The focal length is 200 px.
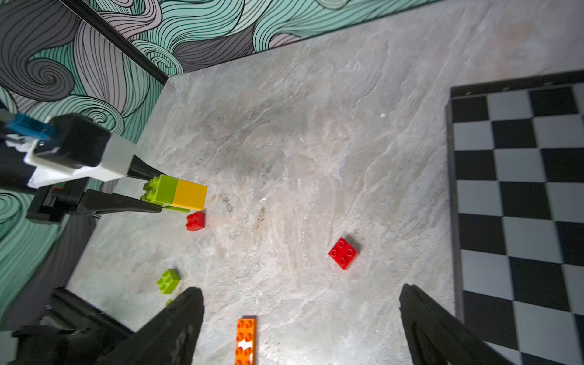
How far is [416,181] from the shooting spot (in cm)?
30.3

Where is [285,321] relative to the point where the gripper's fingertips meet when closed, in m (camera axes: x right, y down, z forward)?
(-0.020, 0.154, 0.224)

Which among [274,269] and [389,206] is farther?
[274,269]

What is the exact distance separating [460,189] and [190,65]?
0.879 m

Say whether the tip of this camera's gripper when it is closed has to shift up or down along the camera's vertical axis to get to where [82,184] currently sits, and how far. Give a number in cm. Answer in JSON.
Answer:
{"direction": "up", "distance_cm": 4.7}

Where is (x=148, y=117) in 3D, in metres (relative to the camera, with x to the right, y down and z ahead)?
(-0.576, -0.226, 0.788)

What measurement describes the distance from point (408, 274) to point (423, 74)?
31.1cm

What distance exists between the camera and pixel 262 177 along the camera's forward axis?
42.9cm

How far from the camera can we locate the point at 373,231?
0.999 ft

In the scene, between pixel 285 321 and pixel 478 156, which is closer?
pixel 478 156

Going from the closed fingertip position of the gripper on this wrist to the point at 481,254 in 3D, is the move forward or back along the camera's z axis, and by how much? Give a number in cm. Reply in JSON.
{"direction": "forward", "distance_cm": 12.8}

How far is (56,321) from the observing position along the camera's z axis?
55.5cm

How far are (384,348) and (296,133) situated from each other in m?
0.357

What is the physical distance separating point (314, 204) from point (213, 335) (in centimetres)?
27.7

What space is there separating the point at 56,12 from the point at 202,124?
493mm

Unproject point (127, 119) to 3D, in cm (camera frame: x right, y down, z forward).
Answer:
(-60.6, -20.3, 72.8)

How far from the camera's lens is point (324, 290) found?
310mm

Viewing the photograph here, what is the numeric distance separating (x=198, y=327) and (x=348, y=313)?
25.0 cm

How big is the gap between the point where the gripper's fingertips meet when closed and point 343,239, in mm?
233

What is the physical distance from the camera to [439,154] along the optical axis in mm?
305

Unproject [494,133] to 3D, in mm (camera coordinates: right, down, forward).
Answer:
(245, -55, 255)

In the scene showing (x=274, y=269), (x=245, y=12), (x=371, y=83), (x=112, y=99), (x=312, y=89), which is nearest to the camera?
(x=274, y=269)

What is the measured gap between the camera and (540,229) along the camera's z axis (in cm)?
21.2

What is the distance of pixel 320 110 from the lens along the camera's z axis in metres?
0.427

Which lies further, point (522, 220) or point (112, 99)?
point (112, 99)

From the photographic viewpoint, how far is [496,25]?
338 millimetres

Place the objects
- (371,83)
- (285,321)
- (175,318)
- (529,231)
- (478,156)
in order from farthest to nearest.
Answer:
1. (371,83)
2. (285,321)
3. (478,156)
4. (529,231)
5. (175,318)
